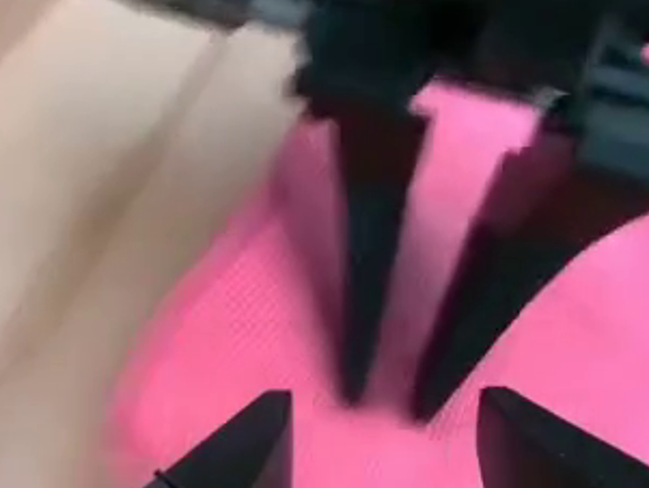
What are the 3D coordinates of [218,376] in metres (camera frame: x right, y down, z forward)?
(-0.024, 0.031, 0.159)

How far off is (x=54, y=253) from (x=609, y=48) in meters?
0.126

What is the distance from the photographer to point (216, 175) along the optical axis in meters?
0.193

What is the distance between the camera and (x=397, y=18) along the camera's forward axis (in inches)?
5.65

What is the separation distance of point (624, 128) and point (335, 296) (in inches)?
3.16

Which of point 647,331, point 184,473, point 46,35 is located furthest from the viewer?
point 647,331

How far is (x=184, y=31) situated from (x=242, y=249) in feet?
0.255

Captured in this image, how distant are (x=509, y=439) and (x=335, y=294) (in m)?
0.099

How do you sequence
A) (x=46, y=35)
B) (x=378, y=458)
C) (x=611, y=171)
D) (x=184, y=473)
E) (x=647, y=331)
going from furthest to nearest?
(x=647, y=331) > (x=46, y=35) > (x=378, y=458) > (x=611, y=171) > (x=184, y=473)

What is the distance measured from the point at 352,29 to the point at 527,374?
0.376 feet

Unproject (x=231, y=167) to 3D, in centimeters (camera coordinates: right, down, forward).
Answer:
(-2.6, -2.1, 19.7)

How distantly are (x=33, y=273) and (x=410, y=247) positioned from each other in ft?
0.336

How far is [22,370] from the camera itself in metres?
0.144

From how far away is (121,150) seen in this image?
0.184m

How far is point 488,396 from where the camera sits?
100 millimetres

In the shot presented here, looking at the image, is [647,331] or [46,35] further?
[647,331]

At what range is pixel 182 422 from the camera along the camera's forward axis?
15.1cm

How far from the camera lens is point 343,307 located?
16.7cm

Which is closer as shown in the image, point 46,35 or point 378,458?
point 378,458

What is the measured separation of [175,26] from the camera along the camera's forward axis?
0.708 feet

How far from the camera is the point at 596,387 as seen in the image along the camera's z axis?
0.214m

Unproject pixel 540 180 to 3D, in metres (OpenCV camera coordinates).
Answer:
(0.045, -0.013, 0.149)
